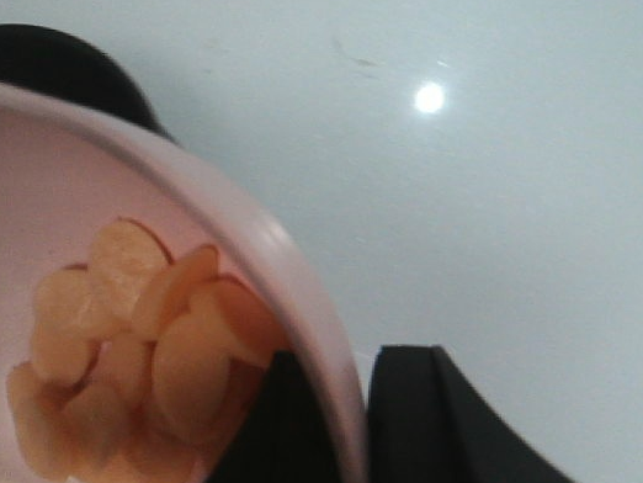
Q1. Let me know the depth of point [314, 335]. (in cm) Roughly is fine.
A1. 15 cm.

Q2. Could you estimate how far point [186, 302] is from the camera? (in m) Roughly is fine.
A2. 0.15 m.

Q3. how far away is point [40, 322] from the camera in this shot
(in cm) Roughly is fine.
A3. 16 cm.

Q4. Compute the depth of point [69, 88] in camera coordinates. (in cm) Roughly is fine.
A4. 28 cm.

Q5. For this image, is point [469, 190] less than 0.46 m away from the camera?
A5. Yes.

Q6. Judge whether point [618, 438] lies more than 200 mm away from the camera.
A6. Yes.

